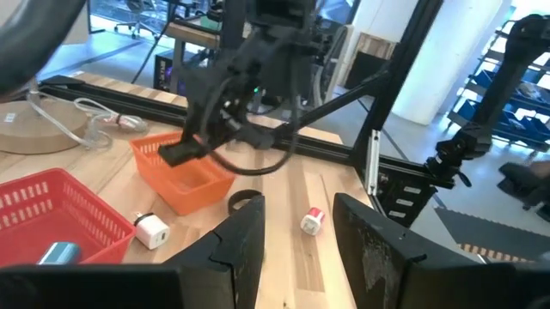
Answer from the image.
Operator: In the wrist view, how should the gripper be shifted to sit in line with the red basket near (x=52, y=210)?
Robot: Needs 29.7 cm left and 12.9 cm down to point at the red basket near (x=52, y=210).
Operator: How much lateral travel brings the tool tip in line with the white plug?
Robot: Around 16.5 cm left.
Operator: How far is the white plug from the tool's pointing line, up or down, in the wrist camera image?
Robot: Target offset 14.3 cm down.
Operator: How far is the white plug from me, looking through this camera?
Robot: I'd say 34.0 cm.
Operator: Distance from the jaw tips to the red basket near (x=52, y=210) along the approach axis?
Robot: Around 21.0 cm forward.
